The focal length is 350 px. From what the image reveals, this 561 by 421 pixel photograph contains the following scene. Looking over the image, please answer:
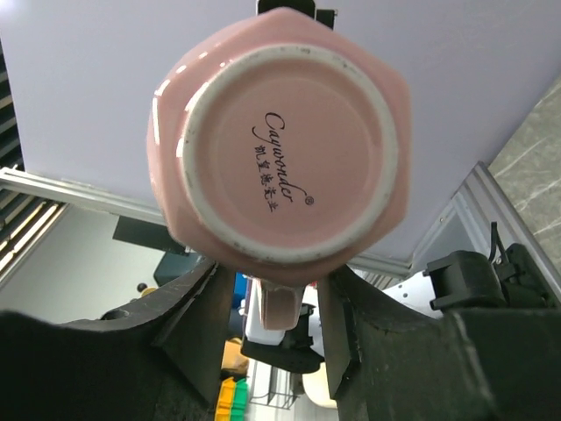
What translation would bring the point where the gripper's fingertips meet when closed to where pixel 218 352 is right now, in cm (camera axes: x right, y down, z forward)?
(-1.8, 2.9, -3.4)

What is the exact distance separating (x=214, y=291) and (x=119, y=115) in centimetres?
62.1

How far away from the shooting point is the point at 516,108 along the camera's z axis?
1.851 ft

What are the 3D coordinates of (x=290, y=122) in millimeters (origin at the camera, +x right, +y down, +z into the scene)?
(1, -21, 85)

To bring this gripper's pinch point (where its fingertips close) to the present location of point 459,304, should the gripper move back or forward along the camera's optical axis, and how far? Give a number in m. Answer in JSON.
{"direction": "forward", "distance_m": 0.245}

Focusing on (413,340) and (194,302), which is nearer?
(413,340)

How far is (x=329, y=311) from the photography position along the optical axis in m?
0.100

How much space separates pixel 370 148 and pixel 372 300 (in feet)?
0.124

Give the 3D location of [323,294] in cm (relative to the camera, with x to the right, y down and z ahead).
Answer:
(1.2, 2.9, 11.6)

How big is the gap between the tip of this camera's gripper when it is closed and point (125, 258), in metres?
2.984

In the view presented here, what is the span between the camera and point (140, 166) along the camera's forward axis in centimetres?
69.1

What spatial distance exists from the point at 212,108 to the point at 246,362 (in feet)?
7.967

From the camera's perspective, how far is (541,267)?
46.1 centimetres

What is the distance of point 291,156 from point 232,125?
16mm

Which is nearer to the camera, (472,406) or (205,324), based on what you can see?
(472,406)

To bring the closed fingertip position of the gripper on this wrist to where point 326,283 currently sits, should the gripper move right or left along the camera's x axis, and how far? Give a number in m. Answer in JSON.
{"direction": "right", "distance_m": 0.018}

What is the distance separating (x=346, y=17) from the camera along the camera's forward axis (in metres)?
0.502

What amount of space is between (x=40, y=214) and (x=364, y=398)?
346.9 cm

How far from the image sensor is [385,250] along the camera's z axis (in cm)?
80.2

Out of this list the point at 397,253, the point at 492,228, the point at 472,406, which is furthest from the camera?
the point at 397,253

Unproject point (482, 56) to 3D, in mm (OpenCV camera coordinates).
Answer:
(297, -231, 519)

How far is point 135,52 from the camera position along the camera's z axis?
1.804 ft

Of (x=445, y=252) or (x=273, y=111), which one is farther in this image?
(x=445, y=252)

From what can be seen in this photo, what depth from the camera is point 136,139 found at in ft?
2.142

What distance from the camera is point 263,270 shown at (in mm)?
89

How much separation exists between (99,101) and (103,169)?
153 millimetres

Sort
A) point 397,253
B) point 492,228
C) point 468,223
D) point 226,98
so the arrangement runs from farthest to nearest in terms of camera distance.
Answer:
point 397,253 → point 468,223 → point 492,228 → point 226,98
